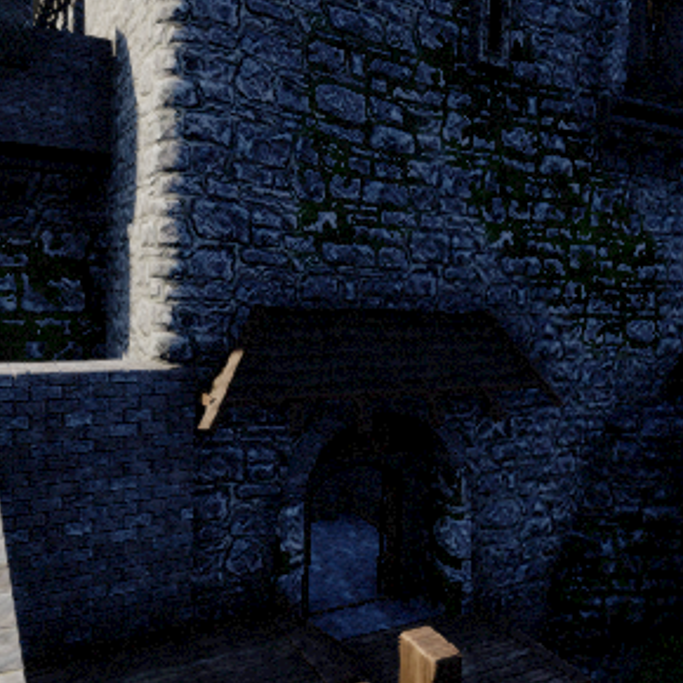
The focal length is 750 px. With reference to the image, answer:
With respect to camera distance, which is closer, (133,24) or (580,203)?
(133,24)

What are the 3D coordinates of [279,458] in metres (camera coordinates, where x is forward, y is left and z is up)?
(12.17, 0.87, -1.82)

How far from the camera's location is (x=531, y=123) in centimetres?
1347

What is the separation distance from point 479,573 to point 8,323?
9.88m

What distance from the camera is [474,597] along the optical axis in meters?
14.0

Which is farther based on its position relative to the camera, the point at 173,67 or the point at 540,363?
the point at 540,363

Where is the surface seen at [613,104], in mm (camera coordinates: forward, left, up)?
(13602, -5210, 4505)

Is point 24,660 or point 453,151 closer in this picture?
point 24,660

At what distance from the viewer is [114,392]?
1097 cm

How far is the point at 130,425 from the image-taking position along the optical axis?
11.1 meters

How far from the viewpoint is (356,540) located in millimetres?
17494

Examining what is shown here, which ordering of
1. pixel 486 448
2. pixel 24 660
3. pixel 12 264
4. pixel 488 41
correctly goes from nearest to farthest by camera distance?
pixel 24 660
pixel 488 41
pixel 486 448
pixel 12 264

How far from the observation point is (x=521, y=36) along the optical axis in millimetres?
13186

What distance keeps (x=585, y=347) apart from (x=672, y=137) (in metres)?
4.69

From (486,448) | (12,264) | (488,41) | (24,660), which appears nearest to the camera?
(24,660)

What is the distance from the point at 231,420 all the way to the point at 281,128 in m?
4.46

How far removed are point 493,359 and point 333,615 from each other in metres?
5.43

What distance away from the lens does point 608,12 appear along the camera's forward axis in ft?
45.8

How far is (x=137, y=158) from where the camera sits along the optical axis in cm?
1266

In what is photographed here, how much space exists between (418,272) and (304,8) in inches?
175

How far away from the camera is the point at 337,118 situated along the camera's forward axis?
12.0 m

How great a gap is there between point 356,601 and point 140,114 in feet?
30.5

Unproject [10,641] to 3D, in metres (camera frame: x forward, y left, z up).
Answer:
(5.43, 2.11, -1.98)
